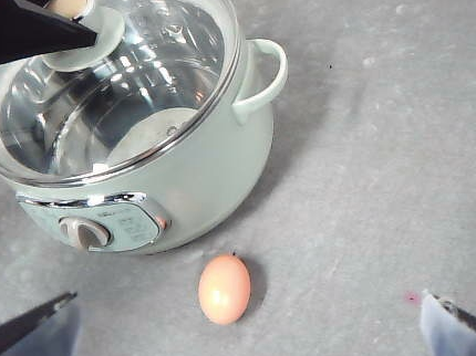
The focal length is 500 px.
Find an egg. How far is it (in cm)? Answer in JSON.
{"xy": [224, 288], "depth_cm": 39.8}
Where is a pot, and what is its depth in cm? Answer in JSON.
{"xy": [223, 167], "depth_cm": 40.2}
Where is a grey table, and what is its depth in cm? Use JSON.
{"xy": [454, 112], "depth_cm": 47.4}
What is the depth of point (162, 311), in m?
0.441
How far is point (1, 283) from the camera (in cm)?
49.3
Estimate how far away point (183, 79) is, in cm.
49.2
